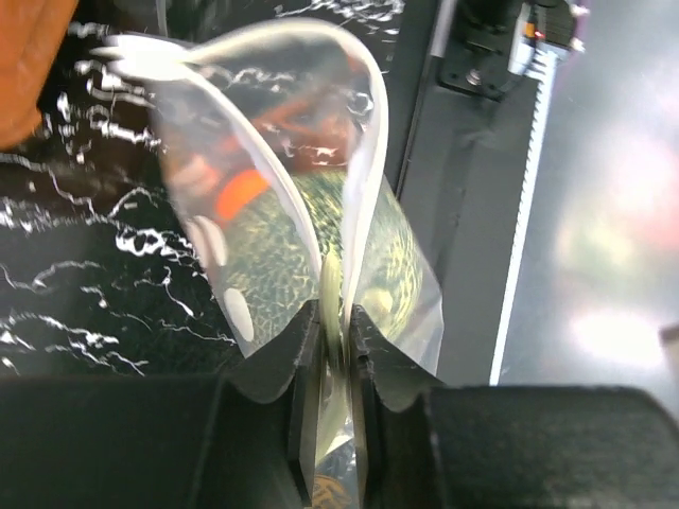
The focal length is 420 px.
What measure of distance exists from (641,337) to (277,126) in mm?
407

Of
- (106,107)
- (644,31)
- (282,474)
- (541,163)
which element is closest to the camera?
(282,474)

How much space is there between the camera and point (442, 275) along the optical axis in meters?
0.39

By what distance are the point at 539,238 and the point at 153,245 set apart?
36.8 centimetres

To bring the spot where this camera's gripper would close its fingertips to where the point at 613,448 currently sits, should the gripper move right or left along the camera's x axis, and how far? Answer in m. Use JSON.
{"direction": "right", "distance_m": 0.023}

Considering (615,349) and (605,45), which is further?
(605,45)

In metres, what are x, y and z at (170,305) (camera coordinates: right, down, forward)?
(-0.153, 0.043, 0.369)

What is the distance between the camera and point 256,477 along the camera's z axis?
56mm

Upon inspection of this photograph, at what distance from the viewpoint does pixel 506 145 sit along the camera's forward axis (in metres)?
0.41

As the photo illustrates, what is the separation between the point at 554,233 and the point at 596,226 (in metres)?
0.05

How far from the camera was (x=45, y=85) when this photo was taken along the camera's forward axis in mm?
385

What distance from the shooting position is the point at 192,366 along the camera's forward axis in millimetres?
363

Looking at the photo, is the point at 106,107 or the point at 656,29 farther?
the point at 656,29

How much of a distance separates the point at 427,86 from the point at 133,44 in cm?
29.2

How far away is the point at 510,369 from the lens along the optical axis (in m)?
0.39

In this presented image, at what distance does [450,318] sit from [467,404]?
14.47 inches

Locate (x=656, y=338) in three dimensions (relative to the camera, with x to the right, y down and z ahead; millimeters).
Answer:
(311, 79, 404)

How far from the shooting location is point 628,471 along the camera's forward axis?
31mm

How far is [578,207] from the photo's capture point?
0.41 metres

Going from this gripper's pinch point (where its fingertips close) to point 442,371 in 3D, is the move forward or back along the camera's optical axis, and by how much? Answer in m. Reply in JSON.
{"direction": "forward", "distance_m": 0.230}

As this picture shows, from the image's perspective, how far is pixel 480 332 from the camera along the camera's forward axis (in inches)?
15.26

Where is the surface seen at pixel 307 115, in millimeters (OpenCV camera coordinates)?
(-31, -132, 379)

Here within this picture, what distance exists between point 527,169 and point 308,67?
23.8cm

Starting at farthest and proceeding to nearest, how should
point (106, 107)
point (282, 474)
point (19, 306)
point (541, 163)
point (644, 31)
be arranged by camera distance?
point (644, 31) → point (541, 163) → point (106, 107) → point (19, 306) → point (282, 474)

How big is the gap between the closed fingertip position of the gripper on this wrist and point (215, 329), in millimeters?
250

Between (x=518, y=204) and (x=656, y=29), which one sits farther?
(x=656, y=29)

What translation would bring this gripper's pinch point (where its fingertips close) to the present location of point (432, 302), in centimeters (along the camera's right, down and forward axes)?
(8.6, 2.2, 23.4)
